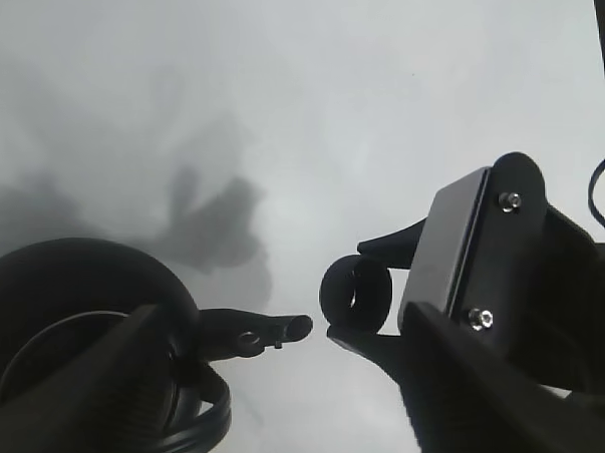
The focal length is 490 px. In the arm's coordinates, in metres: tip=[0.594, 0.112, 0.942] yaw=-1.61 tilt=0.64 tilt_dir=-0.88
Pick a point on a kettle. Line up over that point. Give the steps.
Kettle: at (54, 312)
Spot straight below the gripper: (135, 283)
Error right in the picture ≈ -0.036 m
Error up in the picture ≈ -0.010 m
Picture right, in the arm's axes = (cos(yaw), sin(yaw)) = (cos(-1.61), sin(-1.61)) = (-0.039, -0.999)
Picture up, in the arm's axes = (-sin(yaw), cos(yaw)) = (0.999, -0.039)
Move = error right · picture right + error up · picture up = -0.036 · (-0.039, -0.999) + (-0.010) · (0.999, -0.039) = (-0.009, 0.036) m
Target = tip + move = (0.594, 0.112) + (-0.009, 0.036) = (0.585, 0.148) m
Distance to move = √((-0.009)² + 0.036²) = 0.037 m
Already lined up (within 0.02 m)? 0.037 ≥ 0.02, so no
